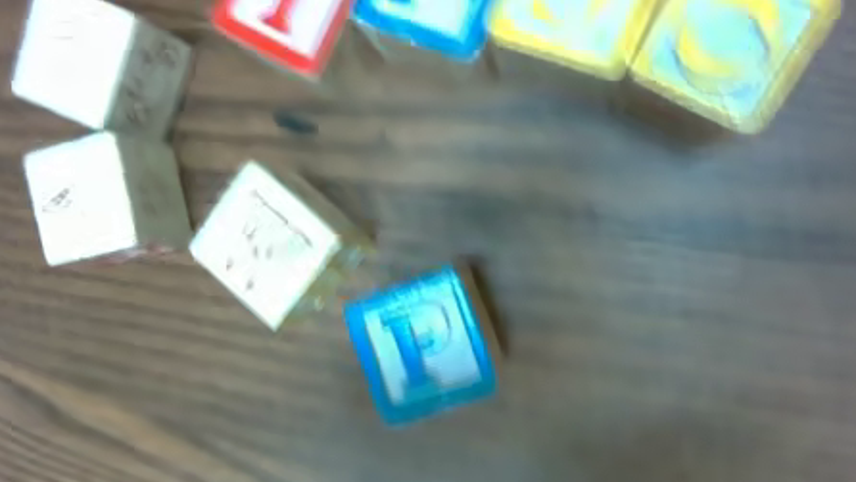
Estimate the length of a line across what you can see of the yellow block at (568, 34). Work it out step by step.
Physical size ≈ 3.0 cm
Edges: (492, 34), (642, 34)
Apparent size = 642 - 492 = 150 px
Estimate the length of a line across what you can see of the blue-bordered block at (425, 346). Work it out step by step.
Physical size ≈ 3.1 cm
Edges: (403, 284), (448, 407)
Apparent size = √((448 - 403)² + (407 - 284)²) = 131 px
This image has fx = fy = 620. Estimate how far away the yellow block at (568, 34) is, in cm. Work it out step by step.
Distance from the camera = focal length · physical size / apparent size = 620 · 3.0 / 150 = 12.4 cm
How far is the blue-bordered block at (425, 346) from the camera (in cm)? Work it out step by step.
Distance from the camera = focal length · physical size / apparent size = 620 · 3.1 / 131 = 14.7 cm
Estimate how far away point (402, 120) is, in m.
0.17
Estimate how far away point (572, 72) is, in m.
0.13
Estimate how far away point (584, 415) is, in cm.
16.9
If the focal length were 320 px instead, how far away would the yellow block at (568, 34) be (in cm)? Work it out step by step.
Distance from the camera = focal length · physical size / apparent size = 320 · 3.0 / 150 = 6.4 cm
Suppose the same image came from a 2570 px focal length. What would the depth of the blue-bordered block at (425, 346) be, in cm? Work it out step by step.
Distance from the camera = focal length · physical size / apparent size = 2570 · 3.1 / 131 = 60.8 cm
